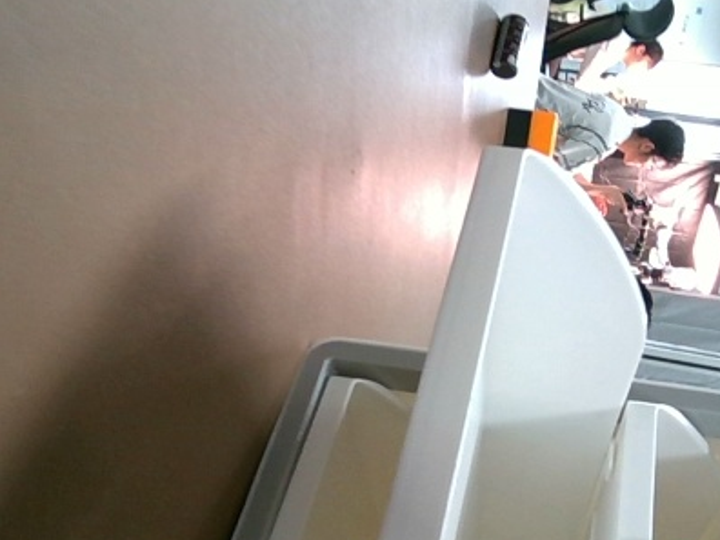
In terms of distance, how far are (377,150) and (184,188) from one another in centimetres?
19.9

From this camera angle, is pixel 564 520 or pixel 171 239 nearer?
pixel 171 239

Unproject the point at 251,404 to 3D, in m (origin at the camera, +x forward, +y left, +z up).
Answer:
(0.282, 0.042, -0.054)

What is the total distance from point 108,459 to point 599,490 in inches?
7.47

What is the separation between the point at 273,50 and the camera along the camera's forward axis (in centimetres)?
26.0

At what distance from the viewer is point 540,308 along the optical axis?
0.223 m

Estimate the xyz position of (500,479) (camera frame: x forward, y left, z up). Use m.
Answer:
(0.290, -0.060, -0.089)

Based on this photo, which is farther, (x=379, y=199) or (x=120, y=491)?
(x=379, y=199)

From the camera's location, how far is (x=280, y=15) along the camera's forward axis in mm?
263

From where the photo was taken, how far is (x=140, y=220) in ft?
0.649

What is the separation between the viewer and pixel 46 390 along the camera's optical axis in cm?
17.0

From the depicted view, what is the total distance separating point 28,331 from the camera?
0.535 feet

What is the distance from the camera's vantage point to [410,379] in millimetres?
317

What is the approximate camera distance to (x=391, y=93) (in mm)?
413

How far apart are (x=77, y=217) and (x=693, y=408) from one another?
0.796ft

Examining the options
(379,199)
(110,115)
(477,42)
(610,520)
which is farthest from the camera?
(477,42)

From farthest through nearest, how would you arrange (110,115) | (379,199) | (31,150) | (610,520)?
1. (379,199)
2. (610,520)
3. (110,115)
4. (31,150)

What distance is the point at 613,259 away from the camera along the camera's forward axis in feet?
0.698

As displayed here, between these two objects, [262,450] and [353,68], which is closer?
[262,450]

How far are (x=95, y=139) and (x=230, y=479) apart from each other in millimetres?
147

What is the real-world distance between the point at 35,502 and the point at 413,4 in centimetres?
35.2

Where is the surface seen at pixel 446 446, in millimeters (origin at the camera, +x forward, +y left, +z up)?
(137, -17, -35)

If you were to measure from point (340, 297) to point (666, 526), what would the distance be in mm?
195
